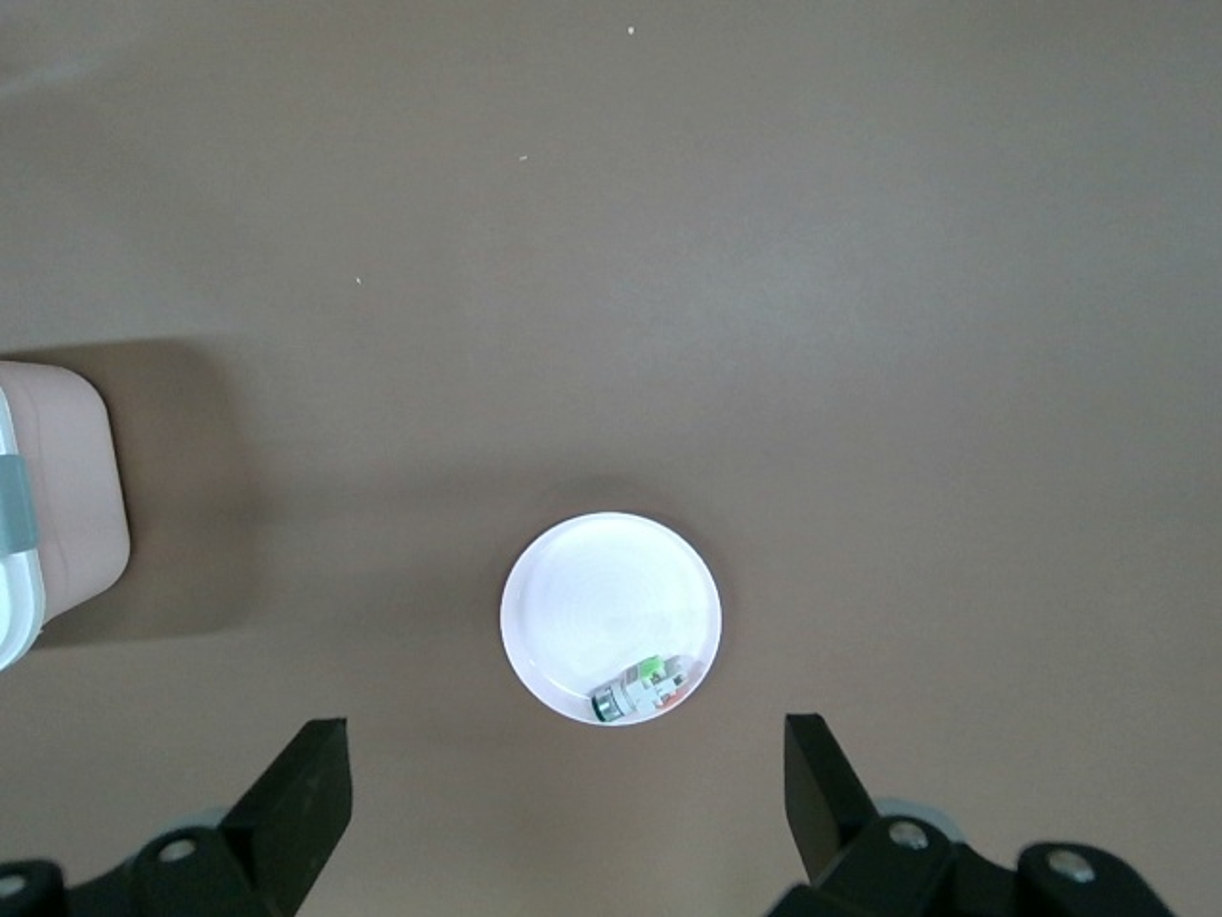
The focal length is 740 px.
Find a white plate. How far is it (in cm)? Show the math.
Pixel: (590, 602)
Opposite edges: (501, 618), (720, 618)
Span in the image = 720 - 501 = 219 px
True span: about 18.4 cm
Distance from the camera = focal length * true span / span in the image = 740 * 18.4 / 219 = 62.2 cm
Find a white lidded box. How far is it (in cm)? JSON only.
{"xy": [41, 518], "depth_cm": 50.8}
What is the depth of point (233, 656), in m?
0.648
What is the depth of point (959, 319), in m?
0.591
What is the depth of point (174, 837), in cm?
10.5
